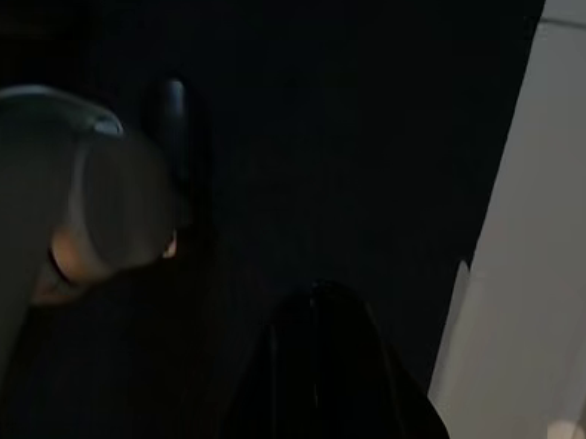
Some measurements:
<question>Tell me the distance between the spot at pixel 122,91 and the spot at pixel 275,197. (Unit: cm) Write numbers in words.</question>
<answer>Twenty-one centimetres.</answer>
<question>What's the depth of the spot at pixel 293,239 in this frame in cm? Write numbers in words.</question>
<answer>Seventy-three centimetres.</answer>
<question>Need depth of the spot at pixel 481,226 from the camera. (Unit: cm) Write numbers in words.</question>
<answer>Seventy-three centimetres.</answer>
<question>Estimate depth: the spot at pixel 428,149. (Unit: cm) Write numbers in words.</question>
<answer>Seventy centimetres.</answer>
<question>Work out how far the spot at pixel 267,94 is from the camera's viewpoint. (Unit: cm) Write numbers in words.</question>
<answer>Sixty-nine centimetres.</answer>
